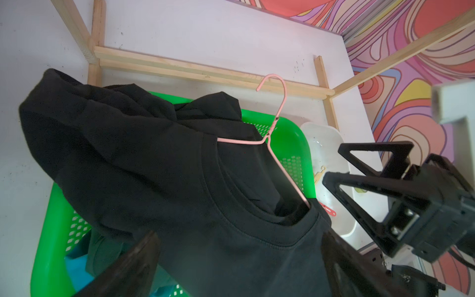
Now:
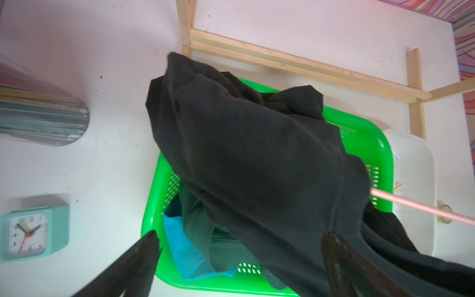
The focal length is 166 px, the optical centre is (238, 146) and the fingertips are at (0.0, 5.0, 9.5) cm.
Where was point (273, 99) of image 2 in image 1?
[188, 107]
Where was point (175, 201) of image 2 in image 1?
[86, 239]
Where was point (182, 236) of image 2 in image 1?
[86, 275]
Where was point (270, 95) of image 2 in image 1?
[184, 105]
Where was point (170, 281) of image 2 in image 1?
out of view
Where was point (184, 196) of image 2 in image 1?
[94, 231]
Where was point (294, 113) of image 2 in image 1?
[210, 117]
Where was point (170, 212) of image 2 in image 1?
[76, 253]
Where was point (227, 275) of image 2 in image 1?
out of view
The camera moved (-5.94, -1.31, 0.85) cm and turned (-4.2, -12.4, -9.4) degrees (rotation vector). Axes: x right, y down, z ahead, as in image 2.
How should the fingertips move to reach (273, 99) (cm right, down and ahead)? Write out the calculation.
In image 1: (188, 107)
Lens distortion: small
Without the rotation = (188, 107) rotated by (4.2, 12.4, 9.4) degrees = (232, 91)
Parallax in x = 232 - 273 = -41 px
Pixels from centre = 232 - 238 = -6 px
Depth = (focal length * move right - pixels from centre * move ahead) / parallax = (166 * (-5.94) - (-6) * 0.85) / (-41) = (-986.04 - (-5.1)) / (-41) = -980.94 / (-41) = 23.9 cm
Right of the camera ≈ 5.1 cm
Down from the camera ≈ -6.3 cm
Offset = (right, down, depth) - fingertips = (5.1, -6.3, 23.9) - (0.0, 5.0, 9.5) = (5.1, -11.3, 14.4) cm
If I closed now, would that point be between the fingertips? no
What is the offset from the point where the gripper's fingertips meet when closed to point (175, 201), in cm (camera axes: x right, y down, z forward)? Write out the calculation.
In image 1: (86, 239)
Lens distortion: small
Without the rotation = (86, 239) rotated by (4.2, 12.4, 9.4) degrees = (136, 193)
Parallax in x = 136 - 175 = -39 px
Pixels from centre = 136 - 238 = -102 px
Depth = (focal length * move right - pixels from centre * move ahead) / parallax = (166 * (-5.94) - (-102) * 0.85) / (-39) = (-986.04 - (-86.7)) / (-39) = -899.34 / (-39) = 23.1 cm
Right of the camera ≈ -8.7 cm
Down from the camera ≈ 7.2 cm
Offset = (right, down, depth) - fingertips = (-8.7, 7.2, 23.1) - (0.0, 5.0, 9.5) = (-8.7, 2.2, 13.6) cm
If I closed now, would that point be between the fingertips? no
